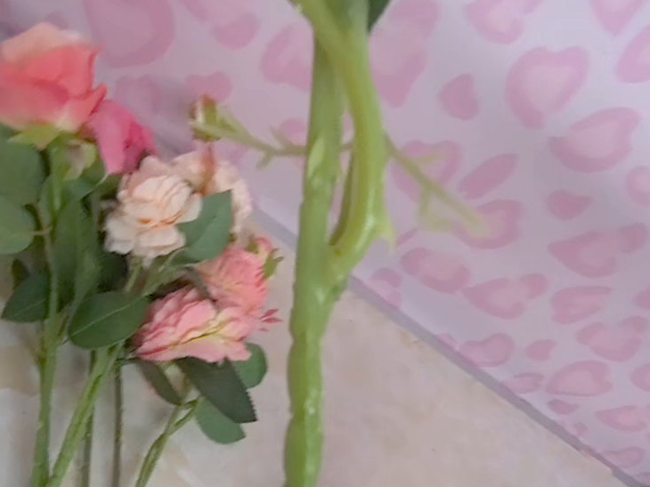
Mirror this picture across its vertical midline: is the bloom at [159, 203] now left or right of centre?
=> right
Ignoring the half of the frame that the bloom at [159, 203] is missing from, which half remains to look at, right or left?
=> left
